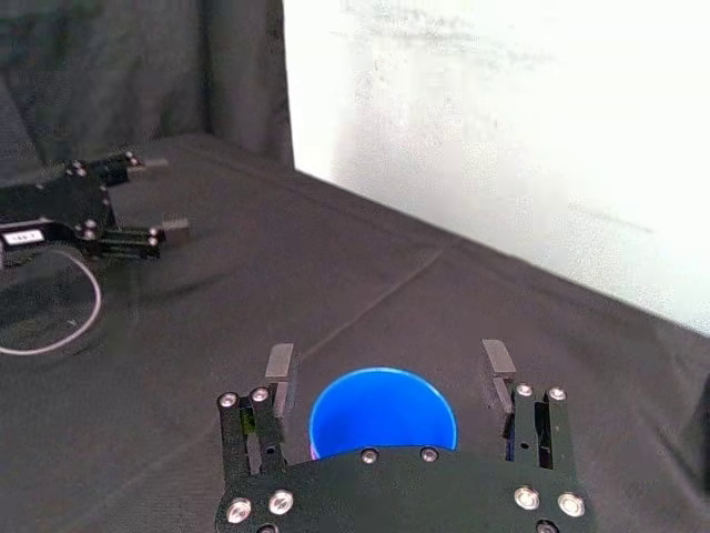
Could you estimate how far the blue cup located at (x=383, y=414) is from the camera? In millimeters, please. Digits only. 223
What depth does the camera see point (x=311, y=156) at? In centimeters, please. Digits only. 104.7
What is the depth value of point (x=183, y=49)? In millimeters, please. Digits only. 731
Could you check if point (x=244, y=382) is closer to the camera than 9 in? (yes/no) no
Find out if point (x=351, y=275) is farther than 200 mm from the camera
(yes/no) yes
